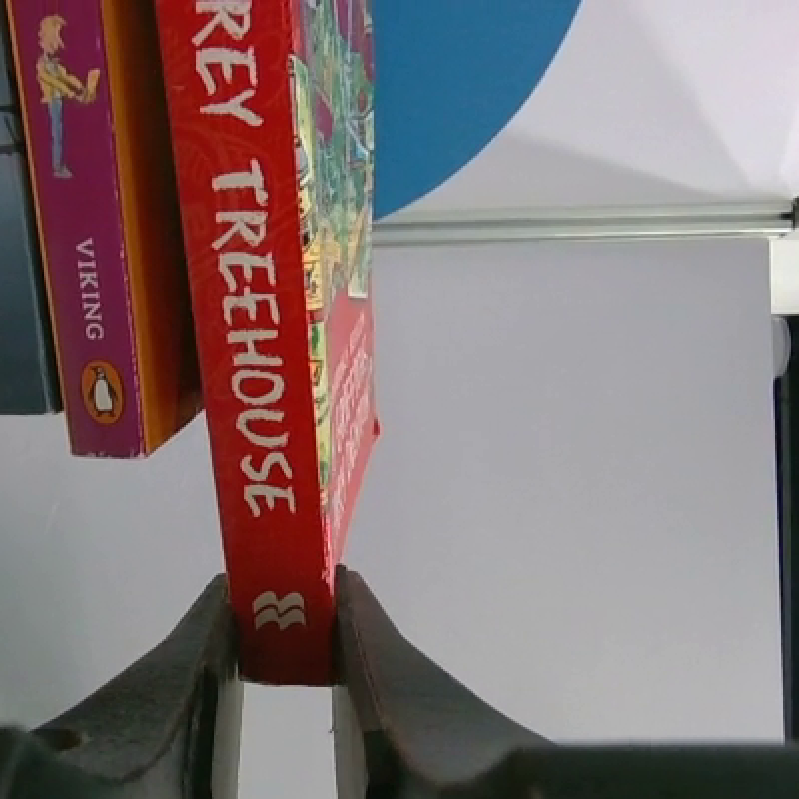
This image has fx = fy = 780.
is the orange-edged book at (86, 54) on the gripper's right side
Reply YES or NO.
=> NO
Robot, how far are your fingertips from the red book at (268, 78)? Give it in centimetres. Just the number.
=> 8.7
Determine the axial distance between the fingertips and the orange-edged book at (86, 54). Give it in centimetres. Just the number.
=> 2.2
